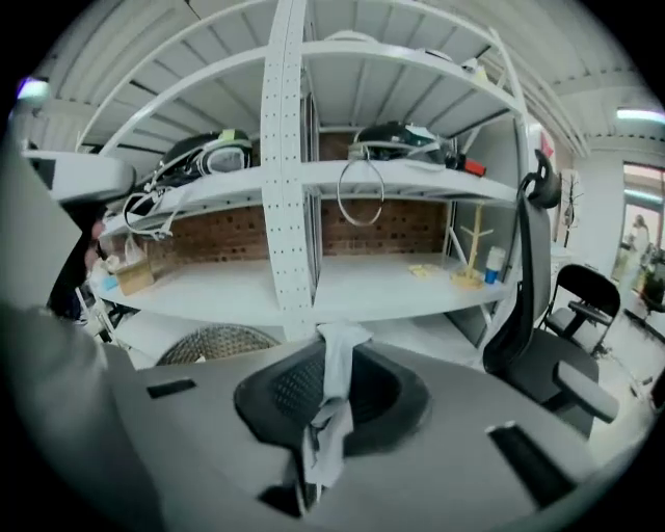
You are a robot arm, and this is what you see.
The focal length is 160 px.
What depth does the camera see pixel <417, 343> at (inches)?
31.7 in
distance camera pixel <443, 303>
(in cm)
50.3 cm
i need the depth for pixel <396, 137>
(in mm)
412 mm
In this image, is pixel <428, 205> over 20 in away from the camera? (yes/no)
Yes
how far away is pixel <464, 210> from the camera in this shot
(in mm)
856 mm
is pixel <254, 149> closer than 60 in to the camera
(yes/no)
Yes
